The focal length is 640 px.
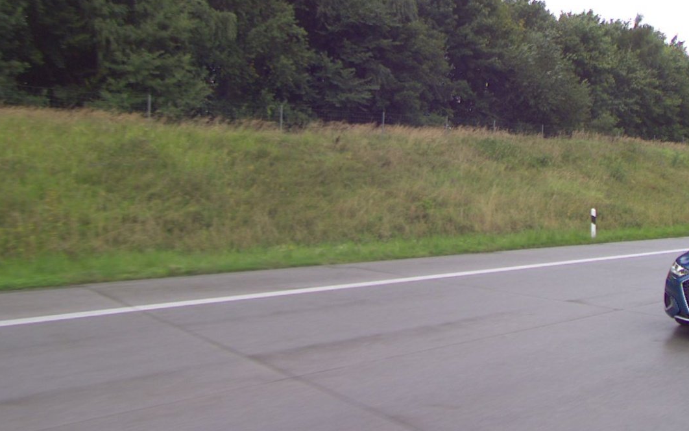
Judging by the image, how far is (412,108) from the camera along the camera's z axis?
3935 cm

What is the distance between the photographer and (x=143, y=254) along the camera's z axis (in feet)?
40.3

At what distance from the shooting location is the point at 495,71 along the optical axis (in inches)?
1907

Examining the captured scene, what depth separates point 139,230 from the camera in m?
15.5

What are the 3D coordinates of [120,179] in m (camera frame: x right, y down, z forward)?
(-5.99, -0.95, 17.97)

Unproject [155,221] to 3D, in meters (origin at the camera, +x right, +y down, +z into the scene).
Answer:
(-4.52, 0.13, 16.07)

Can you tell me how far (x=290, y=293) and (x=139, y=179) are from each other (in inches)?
384

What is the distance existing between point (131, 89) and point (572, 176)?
21032 mm

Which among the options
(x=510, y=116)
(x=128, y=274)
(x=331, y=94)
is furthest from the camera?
(x=510, y=116)

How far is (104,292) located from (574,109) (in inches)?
1857

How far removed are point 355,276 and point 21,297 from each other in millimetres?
5031

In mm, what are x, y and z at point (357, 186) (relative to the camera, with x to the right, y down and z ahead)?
(449, -942, 21652)

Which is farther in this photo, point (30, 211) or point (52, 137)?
point (52, 137)

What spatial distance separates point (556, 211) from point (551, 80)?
26.3 metres

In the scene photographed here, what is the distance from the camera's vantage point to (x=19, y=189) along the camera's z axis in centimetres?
1581

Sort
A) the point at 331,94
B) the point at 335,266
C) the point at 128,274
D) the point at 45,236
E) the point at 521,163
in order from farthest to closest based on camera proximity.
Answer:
the point at 331,94
the point at 521,163
the point at 45,236
the point at 335,266
the point at 128,274

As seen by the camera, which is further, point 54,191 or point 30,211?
point 54,191

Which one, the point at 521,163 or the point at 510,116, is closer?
the point at 521,163

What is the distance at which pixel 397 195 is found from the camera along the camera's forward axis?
72.6ft

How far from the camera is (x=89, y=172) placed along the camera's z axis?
57.2ft

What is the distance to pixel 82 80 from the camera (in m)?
27.9

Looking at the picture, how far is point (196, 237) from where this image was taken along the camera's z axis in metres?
15.6

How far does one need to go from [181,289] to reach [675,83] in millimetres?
71485
